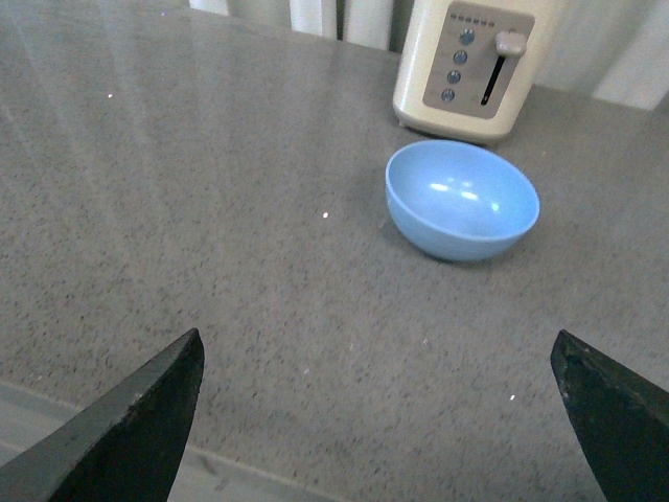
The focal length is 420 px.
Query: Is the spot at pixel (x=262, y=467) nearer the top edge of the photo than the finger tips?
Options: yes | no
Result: no
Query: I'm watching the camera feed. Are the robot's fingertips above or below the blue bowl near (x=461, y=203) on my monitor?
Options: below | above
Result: below
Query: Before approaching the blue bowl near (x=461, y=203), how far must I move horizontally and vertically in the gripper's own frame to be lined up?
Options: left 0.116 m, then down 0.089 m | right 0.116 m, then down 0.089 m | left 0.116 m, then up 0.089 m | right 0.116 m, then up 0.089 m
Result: right 0.116 m, then down 0.089 m
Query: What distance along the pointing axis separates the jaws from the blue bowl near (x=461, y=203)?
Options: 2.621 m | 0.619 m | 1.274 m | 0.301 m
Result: 0.301 m
